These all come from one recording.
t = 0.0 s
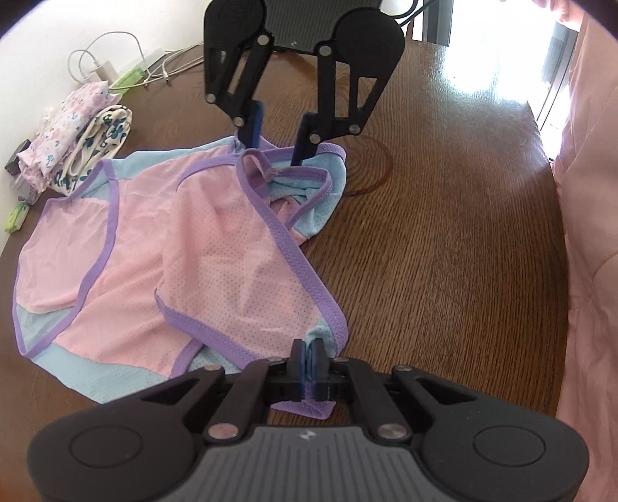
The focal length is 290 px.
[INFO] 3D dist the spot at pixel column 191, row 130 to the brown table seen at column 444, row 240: 29 cm
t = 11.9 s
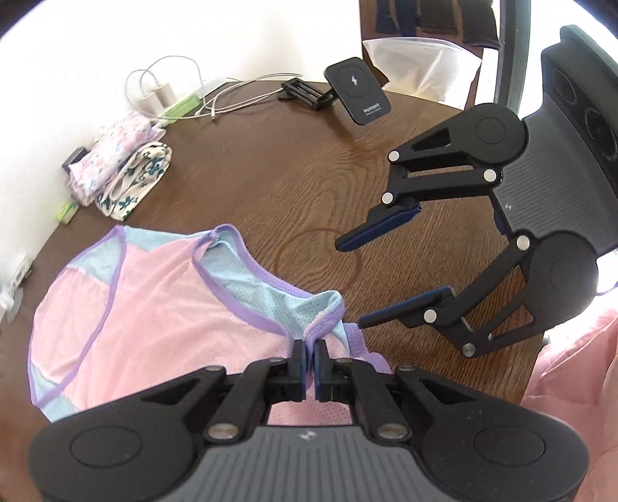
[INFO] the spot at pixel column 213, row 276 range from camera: 26 cm
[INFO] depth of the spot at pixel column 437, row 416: 6 cm
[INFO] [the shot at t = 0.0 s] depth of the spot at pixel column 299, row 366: 11 cm
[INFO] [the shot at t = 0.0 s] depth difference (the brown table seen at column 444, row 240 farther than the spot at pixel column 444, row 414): 13 cm
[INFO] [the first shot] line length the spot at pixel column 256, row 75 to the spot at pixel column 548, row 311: 26 cm
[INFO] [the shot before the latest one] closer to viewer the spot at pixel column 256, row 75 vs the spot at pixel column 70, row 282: the spot at pixel column 256, row 75
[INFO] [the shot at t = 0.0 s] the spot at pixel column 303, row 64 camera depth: 31 cm
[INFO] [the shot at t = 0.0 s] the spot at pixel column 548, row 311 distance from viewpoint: 16 cm
